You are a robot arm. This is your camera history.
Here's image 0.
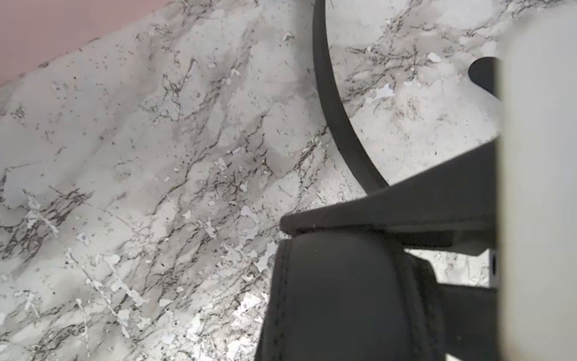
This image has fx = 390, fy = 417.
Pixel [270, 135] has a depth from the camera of 34.5 centimeters.
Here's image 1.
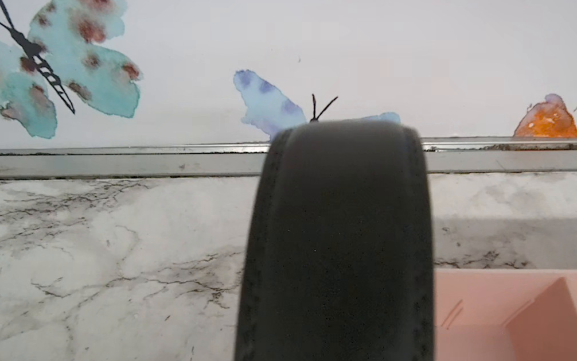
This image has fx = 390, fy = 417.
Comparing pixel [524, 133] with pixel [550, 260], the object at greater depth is pixel [524, 133].
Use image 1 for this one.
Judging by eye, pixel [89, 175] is 31.4 centimeters from the camera.
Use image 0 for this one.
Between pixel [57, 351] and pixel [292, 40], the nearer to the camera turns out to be pixel [57, 351].
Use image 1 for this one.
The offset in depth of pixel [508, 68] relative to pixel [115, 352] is 7.0 centimeters.
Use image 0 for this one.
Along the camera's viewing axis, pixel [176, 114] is 33.2 centimeters out.
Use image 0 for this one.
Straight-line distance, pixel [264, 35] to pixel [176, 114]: 10.8 centimeters.
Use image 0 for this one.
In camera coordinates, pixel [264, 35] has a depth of 36.9 centimeters.
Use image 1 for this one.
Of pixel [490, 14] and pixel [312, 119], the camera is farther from pixel [312, 119].
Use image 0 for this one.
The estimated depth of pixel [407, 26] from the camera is 41.0 centimeters.
